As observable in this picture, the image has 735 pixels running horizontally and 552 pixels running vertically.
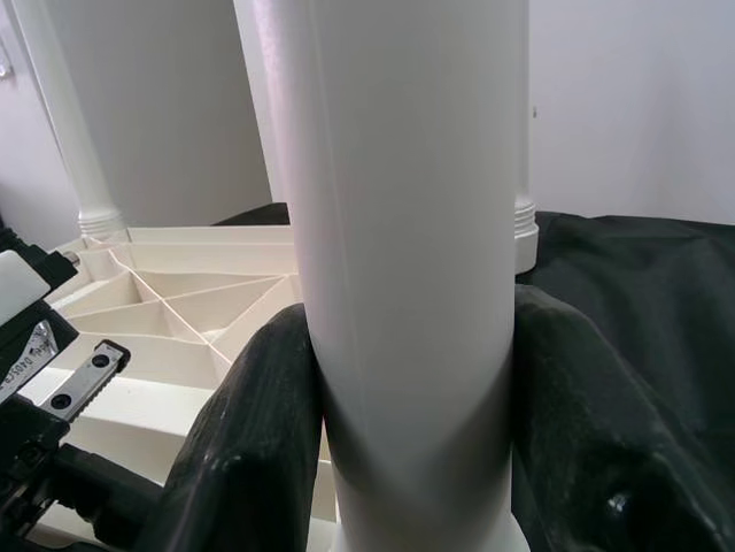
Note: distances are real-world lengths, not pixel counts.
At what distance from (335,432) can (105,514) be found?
146 mm

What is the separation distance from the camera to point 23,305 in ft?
0.396

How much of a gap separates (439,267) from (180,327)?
368 millimetres

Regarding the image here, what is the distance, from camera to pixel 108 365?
7.34 inches

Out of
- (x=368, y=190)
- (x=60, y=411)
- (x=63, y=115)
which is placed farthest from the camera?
(x=63, y=115)

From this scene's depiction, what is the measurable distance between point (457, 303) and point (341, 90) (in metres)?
0.031

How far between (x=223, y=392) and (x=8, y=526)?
0.145m

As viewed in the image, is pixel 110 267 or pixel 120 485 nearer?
pixel 120 485

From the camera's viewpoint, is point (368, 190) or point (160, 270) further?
point (160, 270)

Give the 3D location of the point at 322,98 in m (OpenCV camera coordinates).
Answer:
(-0.006, -0.022, 0.058)

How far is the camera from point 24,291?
0.122 metres

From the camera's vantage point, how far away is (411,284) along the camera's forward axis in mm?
61

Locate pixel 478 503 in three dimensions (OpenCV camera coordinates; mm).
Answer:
(18, 39, 76)

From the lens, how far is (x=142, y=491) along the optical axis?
0.563ft

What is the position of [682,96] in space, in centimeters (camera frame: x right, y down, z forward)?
(32.3, -18.0, 47.3)

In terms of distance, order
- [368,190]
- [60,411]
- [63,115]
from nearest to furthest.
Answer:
[368,190] < [60,411] < [63,115]

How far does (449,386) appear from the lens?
6.5 cm

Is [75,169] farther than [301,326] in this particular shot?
Yes

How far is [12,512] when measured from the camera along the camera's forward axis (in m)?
0.149

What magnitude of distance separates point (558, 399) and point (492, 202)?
2.7cm

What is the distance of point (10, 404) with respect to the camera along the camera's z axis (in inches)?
5.91

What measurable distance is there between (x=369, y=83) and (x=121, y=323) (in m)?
0.406

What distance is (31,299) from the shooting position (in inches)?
4.84
